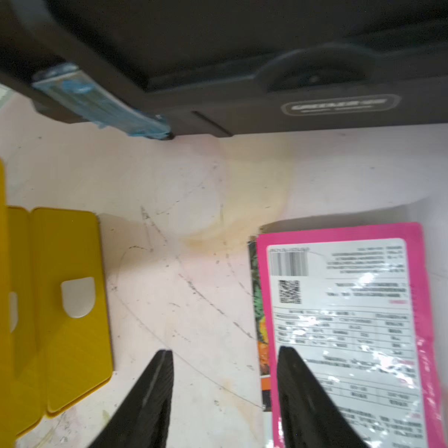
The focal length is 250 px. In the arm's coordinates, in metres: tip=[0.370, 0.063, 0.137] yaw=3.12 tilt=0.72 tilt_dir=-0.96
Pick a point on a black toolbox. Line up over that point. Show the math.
Black toolbox: at (294, 58)
Going straight down, the gripper lands at: (289, 304)
Error right in the image ≈ 0.027 m
Error up in the image ≈ 0.111 m
Image right, in the arm's axes = (cos(yaw), sin(yaw)) = (cos(3.12), sin(3.12)) = (-1.000, 0.022)
Image up, in the arm's axes = (-sin(yaw), cos(yaw)) = (-0.022, -1.000)
Move = error right × image right + error up × image up = 0.027 × (-1.000, 0.022) + 0.111 × (-0.022, -1.000) = (-0.029, -0.110) m
New position = tip + move = (0.370, 0.063) + (-0.029, -0.110) = (0.341, -0.047) m
Length of the move = √((-0.029)² + (-0.110)²) = 0.114 m
Lined up to begin with (within 0.02 m)? 0.114 ≥ 0.02, so no
